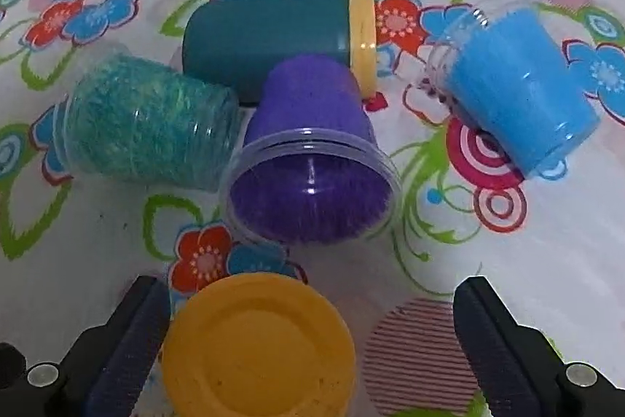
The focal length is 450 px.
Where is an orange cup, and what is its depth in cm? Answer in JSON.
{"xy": [259, 367], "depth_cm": 11.2}
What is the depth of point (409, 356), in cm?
18.4
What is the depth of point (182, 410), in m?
0.108
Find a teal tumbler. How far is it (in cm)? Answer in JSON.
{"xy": [278, 38], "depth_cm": 23.0}
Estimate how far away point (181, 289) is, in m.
0.209
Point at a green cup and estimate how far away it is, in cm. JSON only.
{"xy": [151, 122], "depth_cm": 19.9}
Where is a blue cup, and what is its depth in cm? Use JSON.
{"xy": [513, 90], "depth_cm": 20.3}
